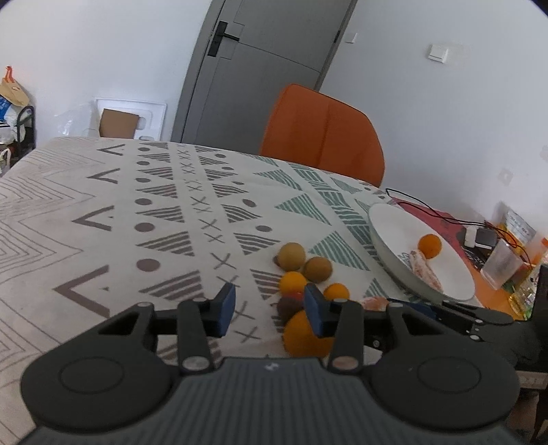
Okay, the large orange at (301, 337) versus point (263, 70): which one's closer to the camera? Answer: The large orange at (301, 337) sits closer.
Okay, point (184, 71) versus point (439, 68): which one's closer to the camera? Answer: Point (439, 68) sits closer.
Okay, point (219, 319) versus point (133, 37): which one's closer to the camera? Answer: Point (219, 319) sits closer.
Okay, point (323, 110) versus point (282, 223): which one's closer to the camera? Answer: Point (282, 223) sits closer.
What's the distance between point (219, 319) and the large orange at (301, 337)? Answer: About 7.5 cm.
How much distance lies between point (263, 70) and point (439, 68), point to point? Answer: ~103.6 cm
